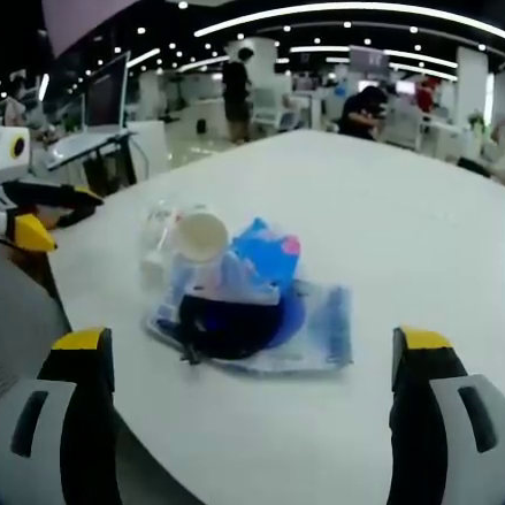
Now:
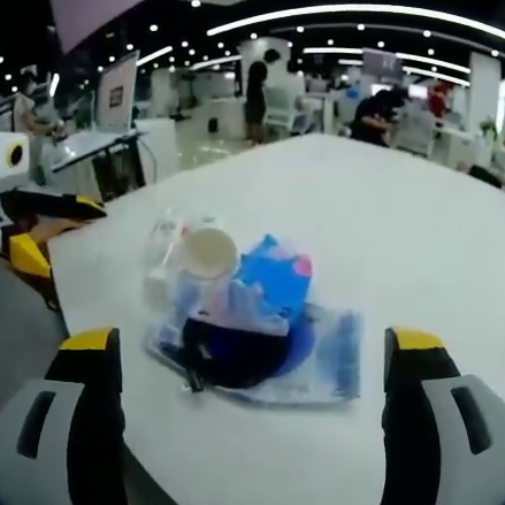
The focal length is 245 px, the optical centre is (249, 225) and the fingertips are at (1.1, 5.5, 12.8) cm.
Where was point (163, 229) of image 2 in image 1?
[158, 216]
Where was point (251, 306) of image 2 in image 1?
[243, 280]
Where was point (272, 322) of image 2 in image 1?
[263, 292]
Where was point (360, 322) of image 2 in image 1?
[349, 296]
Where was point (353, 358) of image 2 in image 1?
[344, 327]
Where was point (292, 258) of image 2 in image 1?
[281, 239]
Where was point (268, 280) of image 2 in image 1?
[258, 259]
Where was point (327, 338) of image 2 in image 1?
[317, 311]
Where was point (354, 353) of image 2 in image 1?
[344, 323]
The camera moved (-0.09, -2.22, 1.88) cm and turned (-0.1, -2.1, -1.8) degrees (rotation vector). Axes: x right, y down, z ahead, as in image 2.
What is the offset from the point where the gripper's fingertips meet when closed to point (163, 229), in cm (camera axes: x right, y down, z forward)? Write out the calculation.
Match in image 1: (158, 216)
Lens distortion: small
With the camera's turn undone = (158, 216) rotated by (0.1, 2.1, 1.8) degrees = (168, 213)
Disparity in y = 213 - 229 = -16 px
Pixels from centre = 213 - 225 = -12 px
Depth = (focal length * move down - pixels from centre * move ahead) / disparity = (245 * (-2.22) - (-12) * 1.88) / (-16) = (-543.9 - (-22.56)) / (-16) = -521.34 / (-16) = 32.6 cm
Right of the camera ≈ -11.8 cm
Down from the camera ≈ 0.5 cm
Offset = (right, down, depth) - fingertips = (-11.8, 0.5, 32.6) - (1.1, 5.5, 12.8) = (-12.9, -5.0, 19.8) cm
If I closed now, would that point be between the fingertips? no
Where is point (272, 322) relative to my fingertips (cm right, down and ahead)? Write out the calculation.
Match in image 1: (263, 292)
Lens distortion: too large to triangulate
Estimated depth ≈ 19.1 cm
Right of the camera ≈ 1.9 cm
Down from the camera ≈ 8.0 cm
Offset = (right, down, depth) - fingertips = (1.9, 8.0, 19.1) - (1.1, 5.5, 12.8) = (0.8, 2.5, 6.3) cm
If I closed now, would that point be between the fingertips? no
